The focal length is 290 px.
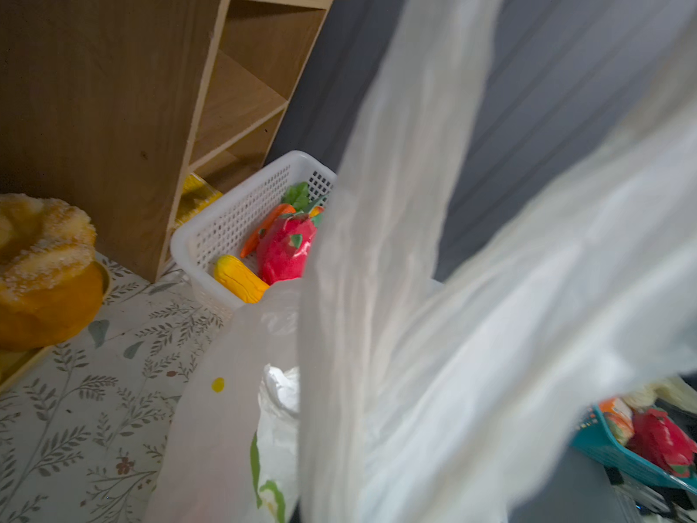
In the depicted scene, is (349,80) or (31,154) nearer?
(31,154)

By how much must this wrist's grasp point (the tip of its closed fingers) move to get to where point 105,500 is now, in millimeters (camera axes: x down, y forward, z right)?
(144, 151, -208)

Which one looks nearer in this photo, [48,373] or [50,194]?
[48,373]

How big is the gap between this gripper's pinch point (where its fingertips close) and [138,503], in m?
0.289

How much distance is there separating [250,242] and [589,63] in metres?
0.581

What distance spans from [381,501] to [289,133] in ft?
2.048

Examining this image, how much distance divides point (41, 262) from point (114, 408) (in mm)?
147

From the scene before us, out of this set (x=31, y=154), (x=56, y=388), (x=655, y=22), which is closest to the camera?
(x=56, y=388)

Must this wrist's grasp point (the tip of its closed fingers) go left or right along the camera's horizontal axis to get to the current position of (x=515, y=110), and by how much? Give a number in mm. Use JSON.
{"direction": "right", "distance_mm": 289}

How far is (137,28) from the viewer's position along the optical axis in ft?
0.684

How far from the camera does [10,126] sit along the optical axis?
273mm

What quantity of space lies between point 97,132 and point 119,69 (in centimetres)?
6.8

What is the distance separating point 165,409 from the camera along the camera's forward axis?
0.305 metres

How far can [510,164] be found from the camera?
56.6 cm

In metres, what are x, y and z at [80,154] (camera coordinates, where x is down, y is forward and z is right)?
(-0.099, 0.278, -0.265)

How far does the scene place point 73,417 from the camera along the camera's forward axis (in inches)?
10.33

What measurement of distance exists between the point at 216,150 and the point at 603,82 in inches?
22.96

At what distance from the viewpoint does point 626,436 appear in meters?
0.634

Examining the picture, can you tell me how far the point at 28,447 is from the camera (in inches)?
9.33

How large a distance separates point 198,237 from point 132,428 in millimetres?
196

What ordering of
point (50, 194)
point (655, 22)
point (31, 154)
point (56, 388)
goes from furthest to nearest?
point (655, 22), point (50, 194), point (31, 154), point (56, 388)

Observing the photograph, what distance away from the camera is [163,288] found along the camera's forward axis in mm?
375

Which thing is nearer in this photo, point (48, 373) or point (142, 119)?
point (142, 119)

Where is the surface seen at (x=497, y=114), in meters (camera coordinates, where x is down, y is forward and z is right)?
(-0.239, 0.522, 0.257)

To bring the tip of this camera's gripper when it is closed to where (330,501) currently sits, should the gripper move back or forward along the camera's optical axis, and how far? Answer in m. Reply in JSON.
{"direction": "back", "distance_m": 0.032}

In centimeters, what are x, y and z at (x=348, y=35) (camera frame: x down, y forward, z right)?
(-35.4, 49.3, -0.2)

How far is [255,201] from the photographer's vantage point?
45.4 cm
